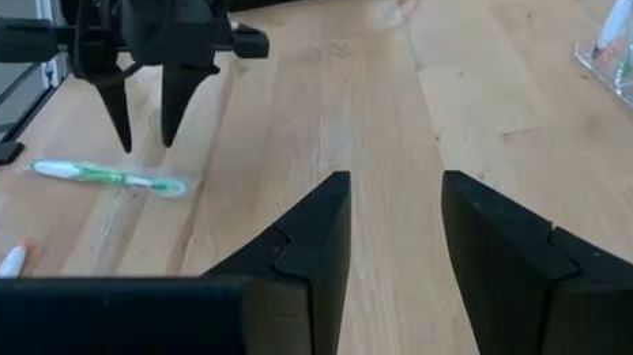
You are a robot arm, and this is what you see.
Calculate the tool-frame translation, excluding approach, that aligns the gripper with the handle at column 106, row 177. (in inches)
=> 9 inches left, 5 inches down
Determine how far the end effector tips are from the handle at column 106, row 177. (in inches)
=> 14 inches
